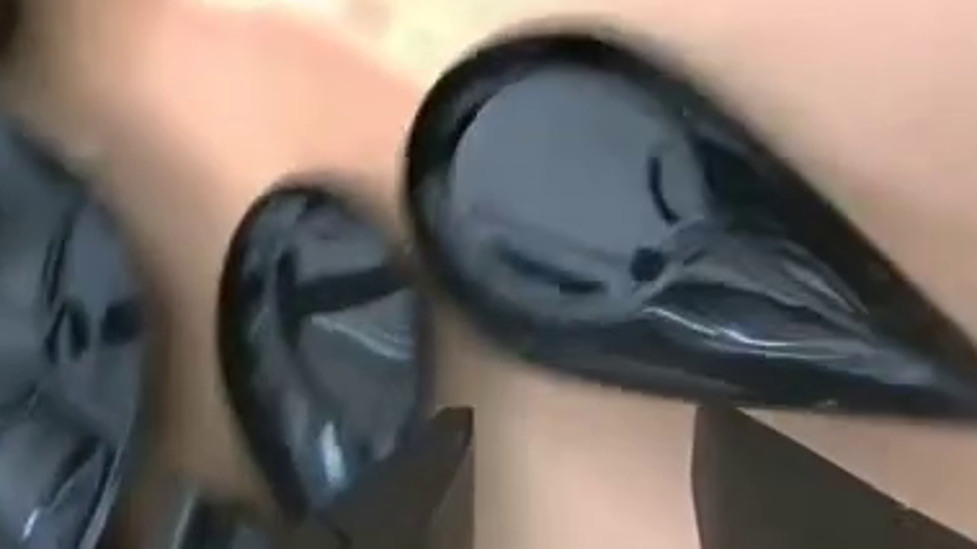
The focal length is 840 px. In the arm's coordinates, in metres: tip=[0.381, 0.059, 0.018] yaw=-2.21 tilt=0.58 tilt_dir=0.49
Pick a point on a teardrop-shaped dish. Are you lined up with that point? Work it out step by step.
Teardrop-shaped dish: at (686, 251)
Where the gripper would land: (646, 408)
Offset right in the image ≈ 0.006 m
Offset up in the image ≈ 0.023 m
Image right, in the arm's axes = (cos(yaw), sin(yaw)) = (cos(-2.21), sin(-2.21)) = (-0.597, -0.803)
Image up, in the arm's axes = (-sin(yaw), cos(yaw)) = (0.803, -0.597)
Move = offset right × image right + offset up × image up = 0.006 × (-0.597, -0.803) + 0.023 × (0.803, -0.597) = (0.015, -0.019) m
Target = tip + move = (0.381, 0.059) + (0.015, -0.019) = (0.396, 0.040) m
Distance to move = √(0.015² + (-0.019)²) = 0.024 m
Lined up (within 0.02 m)? 0.024 ≥ 0.02, so no
